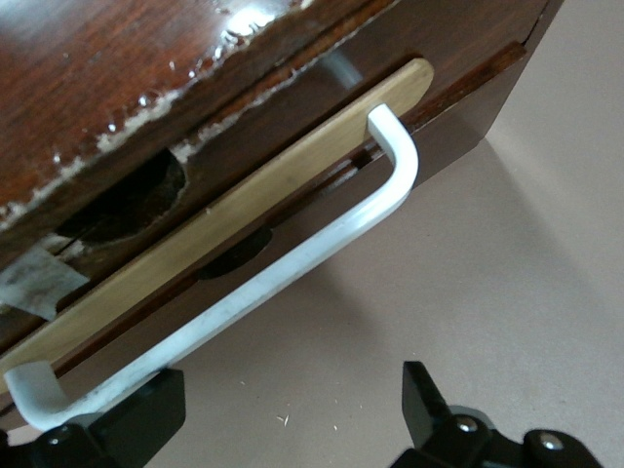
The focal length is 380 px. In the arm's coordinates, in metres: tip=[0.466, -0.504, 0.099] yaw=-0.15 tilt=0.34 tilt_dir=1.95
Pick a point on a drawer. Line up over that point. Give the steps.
Drawer: pixel (210, 245)
Going straight down, the gripper lands at: (327, 355)
Gap right in the image: about -0.021 m
Gap up in the image: about 0.054 m
Image right, in the arm's axes = (cos(yaw), sin(yaw)) = (cos(-0.15), sin(-0.15)) = (0.989, -0.149)
Image up, in the arm's axes = (-sin(yaw), cos(yaw)) = (0.149, 0.989)
Move = gap right * image right + gap up * image up = -0.021 * (0.989, -0.149) + 0.054 * (0.149, 0.989) = (-0.013, 0.057) m
Goal = tip + move = (0.466, -0.504) + (-0.013, 0.057) = (0.453, -0.447) m
Length of the move = sqrt((-0.013)^2 + 0.057^2) = 0.058 m
Lined up to begin with (within 0.02 m)? 0.058 >= 0.02, so no
